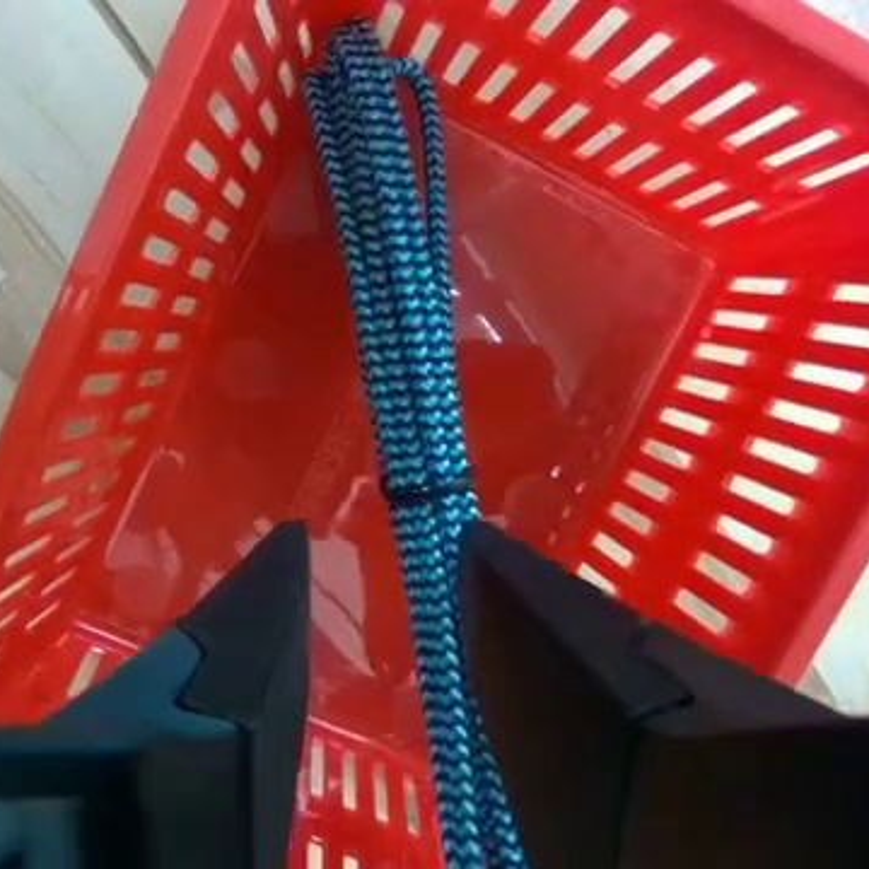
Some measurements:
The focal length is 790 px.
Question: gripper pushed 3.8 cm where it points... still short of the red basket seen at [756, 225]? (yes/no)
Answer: Yes

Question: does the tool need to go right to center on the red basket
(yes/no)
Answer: Yes

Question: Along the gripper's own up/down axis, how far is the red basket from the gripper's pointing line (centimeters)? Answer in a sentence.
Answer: In the end effector frame, the vertical misalignment between the approach axis and the red basket is 4.1 cm up.

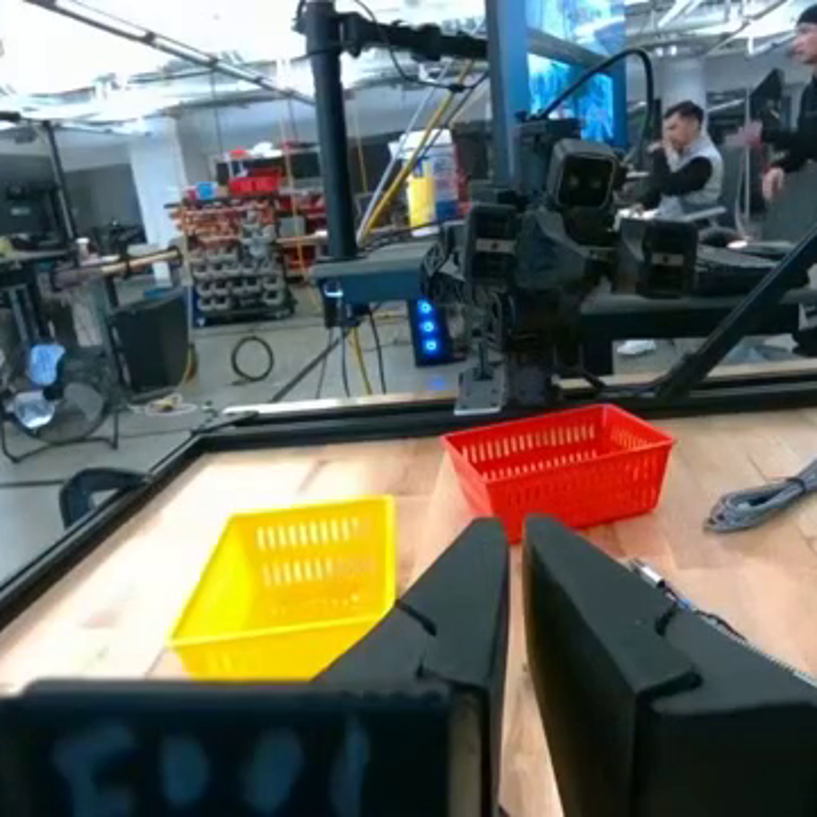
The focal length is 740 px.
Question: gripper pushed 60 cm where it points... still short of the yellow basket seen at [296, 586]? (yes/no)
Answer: No

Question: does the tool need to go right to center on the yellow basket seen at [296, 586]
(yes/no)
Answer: No

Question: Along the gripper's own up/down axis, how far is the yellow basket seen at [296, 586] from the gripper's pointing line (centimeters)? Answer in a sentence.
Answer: In the end effector frame, the vertical misalignment between the approach axis and the yellow basket seen at [296, 586] is 21.9 cm down.

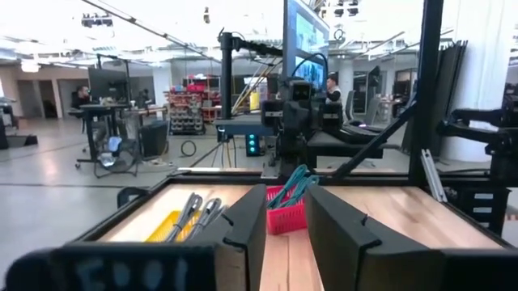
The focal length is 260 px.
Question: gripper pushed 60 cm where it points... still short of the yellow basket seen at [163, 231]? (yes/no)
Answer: No

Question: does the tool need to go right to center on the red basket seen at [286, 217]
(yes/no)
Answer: Yes

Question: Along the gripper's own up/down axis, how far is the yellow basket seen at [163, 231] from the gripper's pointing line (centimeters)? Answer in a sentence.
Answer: In the end effector frame, the vertical misalignment between the approach axis and the yellow basket seen at [163, 231] is 22.9 cm down.

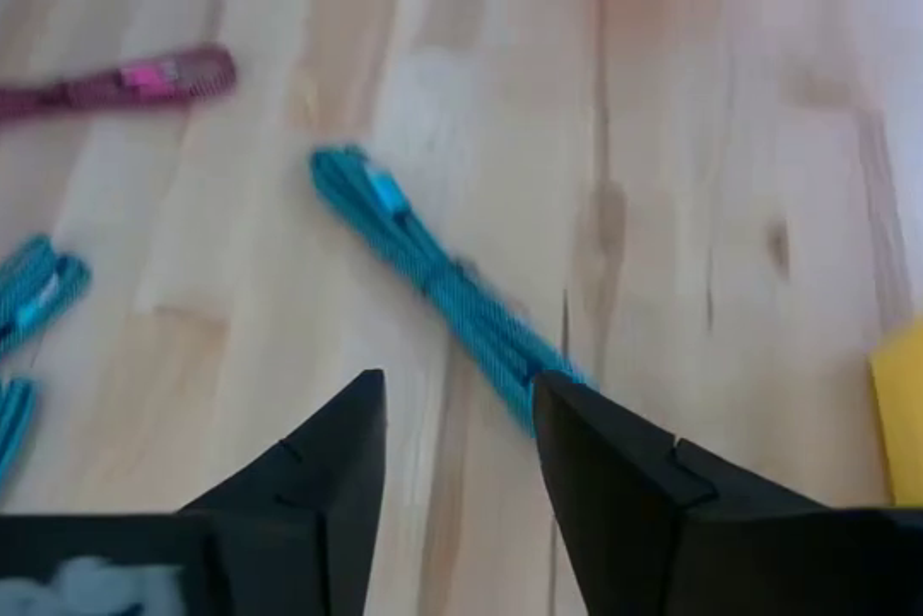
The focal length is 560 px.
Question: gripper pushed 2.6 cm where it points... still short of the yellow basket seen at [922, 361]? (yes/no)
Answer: Yes

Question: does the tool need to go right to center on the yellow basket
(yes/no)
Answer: Yes

